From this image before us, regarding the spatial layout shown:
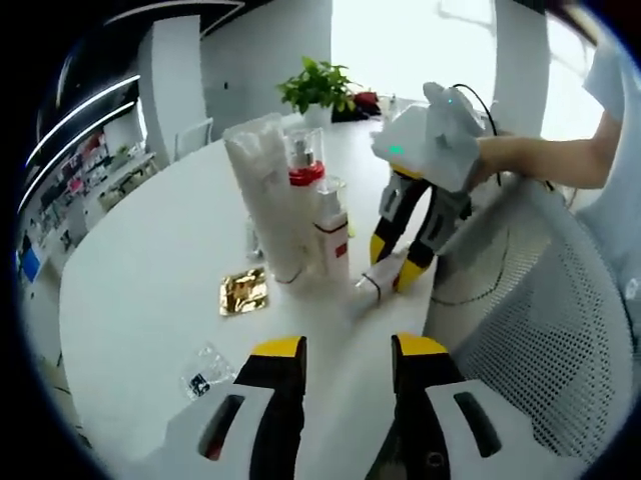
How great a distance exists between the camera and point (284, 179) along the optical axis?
0.535ft

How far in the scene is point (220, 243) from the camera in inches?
12.06

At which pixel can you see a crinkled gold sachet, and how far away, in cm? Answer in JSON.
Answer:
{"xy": [243, 294], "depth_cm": 23.6}

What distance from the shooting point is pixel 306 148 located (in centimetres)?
17.3

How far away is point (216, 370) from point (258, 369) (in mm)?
154

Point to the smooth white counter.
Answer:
(140, 290)

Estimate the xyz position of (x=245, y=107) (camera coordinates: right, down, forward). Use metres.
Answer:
(-1.251, -1.814, 2.133)

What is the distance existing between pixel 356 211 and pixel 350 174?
158mm

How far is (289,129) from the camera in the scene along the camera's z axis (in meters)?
0.923

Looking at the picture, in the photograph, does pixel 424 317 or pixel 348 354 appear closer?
pixel 348 354

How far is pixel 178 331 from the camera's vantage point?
19.0 cm

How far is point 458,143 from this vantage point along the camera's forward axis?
10.6 cm

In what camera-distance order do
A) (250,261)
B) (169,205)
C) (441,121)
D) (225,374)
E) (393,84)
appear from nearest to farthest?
(441,121), (225,374), (250,261), (169,205), (393,84)

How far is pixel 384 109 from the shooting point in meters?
1.317

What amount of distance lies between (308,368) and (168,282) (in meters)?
0.252

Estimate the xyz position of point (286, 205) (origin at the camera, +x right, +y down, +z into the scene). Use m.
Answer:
(-0.046, -0.034, 0.172)

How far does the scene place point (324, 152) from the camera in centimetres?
60.4

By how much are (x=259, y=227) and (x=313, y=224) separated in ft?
0.169

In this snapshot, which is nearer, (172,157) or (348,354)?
(348,354)
